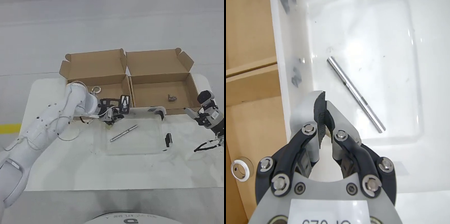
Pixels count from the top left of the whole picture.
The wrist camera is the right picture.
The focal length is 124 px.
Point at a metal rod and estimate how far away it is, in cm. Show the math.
Position in the image: (355, 94)
Edges: (329, 57), (383, 131)
Span in the image = √((383 − 329)² + (131 − 57)²) = 92 px
Physical span ≈ 15.7 cm
Distance from the camera = focal length × physical span / span in the image = 124 × 15.7 / 92 = 21.2 cm
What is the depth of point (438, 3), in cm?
18.2
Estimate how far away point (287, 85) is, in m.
0.14
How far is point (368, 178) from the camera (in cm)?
6.0
